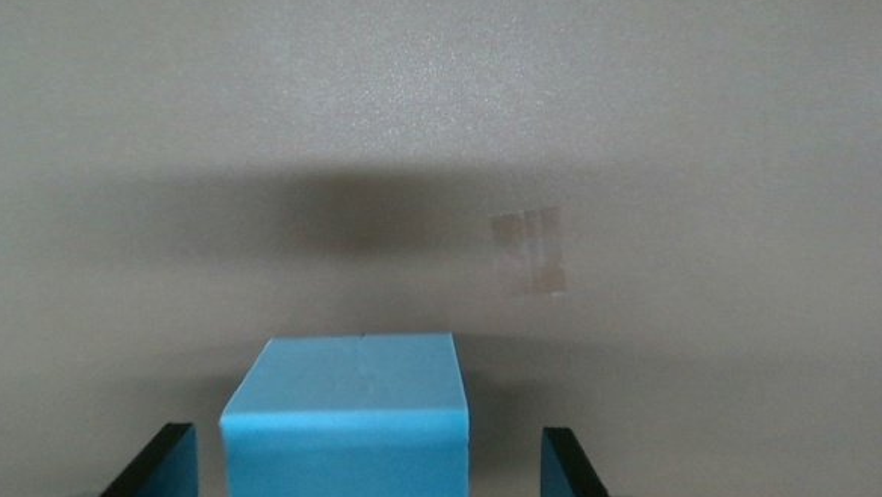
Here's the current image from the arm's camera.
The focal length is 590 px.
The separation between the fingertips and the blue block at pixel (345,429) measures 0.03 meters.
